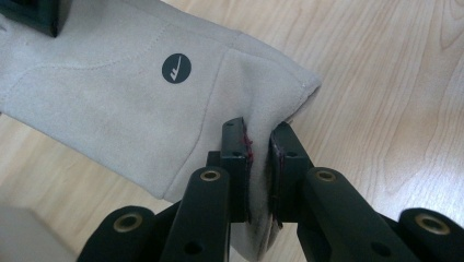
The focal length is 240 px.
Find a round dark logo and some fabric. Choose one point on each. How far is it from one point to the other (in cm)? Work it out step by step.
Round dark logo: pixel (176, 66), depth ~ 14.3 cm
Fabric: pixel (129, 87), depth ~ 14.3 cm
Difference in the image plane ~ 3.1 cm
Depth difference = 14.3 - 14.3 = 0.0 cm
Total distance = sqrt(difference in the image plane**2 + depth difference**2) = sqrt(3.1**2 + 0.0**2) = 3.1 cm
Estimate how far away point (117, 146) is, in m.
0.13
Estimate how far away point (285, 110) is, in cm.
10.4
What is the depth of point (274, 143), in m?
0.09
